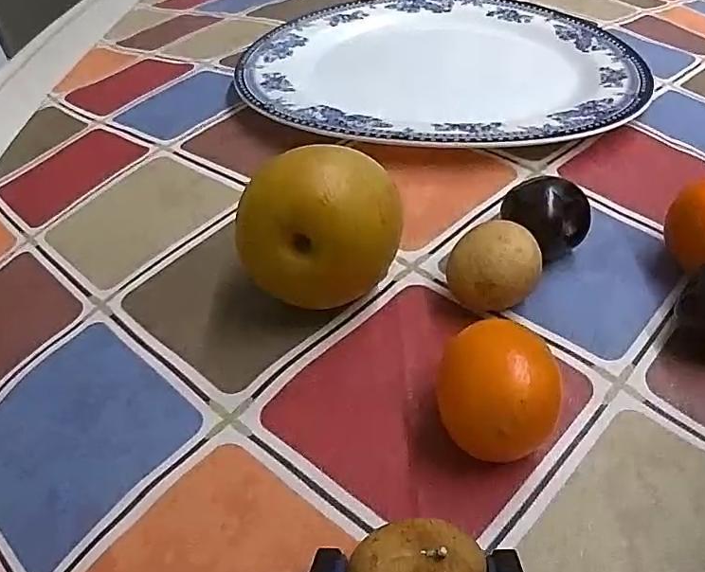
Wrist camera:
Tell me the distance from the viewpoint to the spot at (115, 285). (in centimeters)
That's 20.2 cm.

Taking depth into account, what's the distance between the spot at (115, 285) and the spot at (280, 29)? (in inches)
8.5 in or so.

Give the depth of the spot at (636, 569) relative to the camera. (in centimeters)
11.3 cm from the camera.

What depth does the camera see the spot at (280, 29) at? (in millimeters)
It's roughly 342 mm from the lens.

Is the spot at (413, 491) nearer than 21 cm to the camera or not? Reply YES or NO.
YES

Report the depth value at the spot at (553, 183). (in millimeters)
Close to 182 mm.

